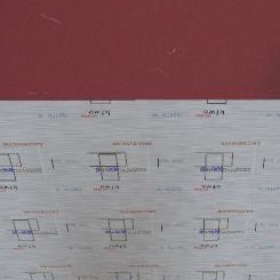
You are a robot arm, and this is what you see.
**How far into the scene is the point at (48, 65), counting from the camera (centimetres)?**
39.9 centimetres

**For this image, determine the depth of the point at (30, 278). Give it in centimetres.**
189.6 centimetres

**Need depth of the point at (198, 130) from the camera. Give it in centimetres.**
143.6 centimetres

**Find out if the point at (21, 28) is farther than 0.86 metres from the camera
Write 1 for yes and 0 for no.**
0

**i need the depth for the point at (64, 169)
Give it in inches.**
61.0 inches

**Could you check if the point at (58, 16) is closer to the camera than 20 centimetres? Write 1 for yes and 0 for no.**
0

